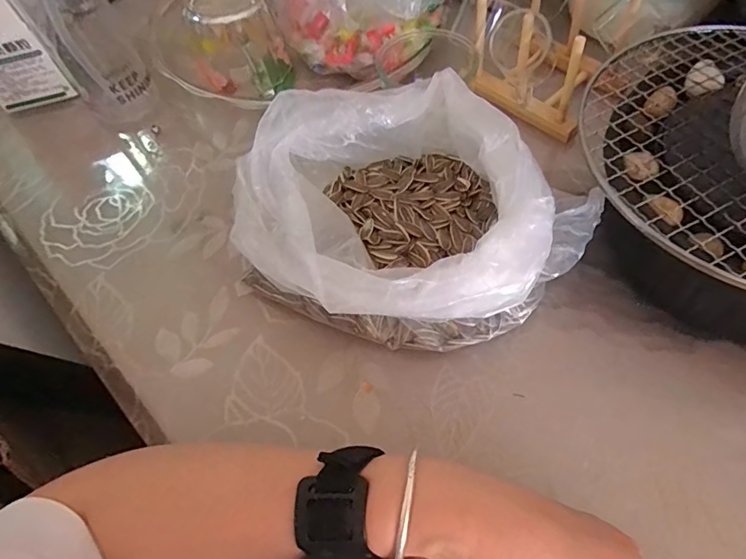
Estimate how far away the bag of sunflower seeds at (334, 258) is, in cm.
36.5
